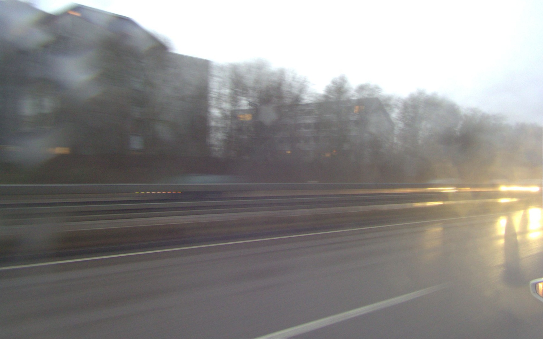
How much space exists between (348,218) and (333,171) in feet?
91.8

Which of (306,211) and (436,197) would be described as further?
(436,197)

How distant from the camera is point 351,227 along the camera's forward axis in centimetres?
804

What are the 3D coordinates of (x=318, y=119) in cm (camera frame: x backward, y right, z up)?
(-3382, 543, 613)

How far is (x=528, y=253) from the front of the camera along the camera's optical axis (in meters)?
5.45

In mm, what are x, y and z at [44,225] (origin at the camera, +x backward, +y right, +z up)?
(-6295, -5181, -1168)

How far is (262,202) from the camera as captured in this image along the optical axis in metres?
7.71

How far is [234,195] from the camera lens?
26.0ft

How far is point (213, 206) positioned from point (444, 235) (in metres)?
5.79

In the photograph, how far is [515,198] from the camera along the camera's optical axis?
642 inches

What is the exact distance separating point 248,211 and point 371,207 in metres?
4.83

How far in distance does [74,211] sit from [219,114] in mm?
22930

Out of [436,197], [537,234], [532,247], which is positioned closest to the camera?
[532,247]

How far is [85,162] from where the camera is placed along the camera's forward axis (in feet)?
71.4

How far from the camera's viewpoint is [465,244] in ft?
20.0

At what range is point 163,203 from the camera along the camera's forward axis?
648 cm

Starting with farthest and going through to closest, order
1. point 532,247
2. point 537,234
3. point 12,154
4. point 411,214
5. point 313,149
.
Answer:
point 313,149 → point 12,154 → point 411,214 → point 537,234 → point 532,247

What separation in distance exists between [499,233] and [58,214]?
34.3 feet

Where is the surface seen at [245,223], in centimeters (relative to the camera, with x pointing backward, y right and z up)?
(-786, -80, -141)

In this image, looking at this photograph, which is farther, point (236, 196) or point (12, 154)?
point (12, 154)

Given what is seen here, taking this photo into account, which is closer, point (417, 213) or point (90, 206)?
point (90, 206)

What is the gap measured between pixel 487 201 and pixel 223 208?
14.9 meters

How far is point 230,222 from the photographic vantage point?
26.5 ft
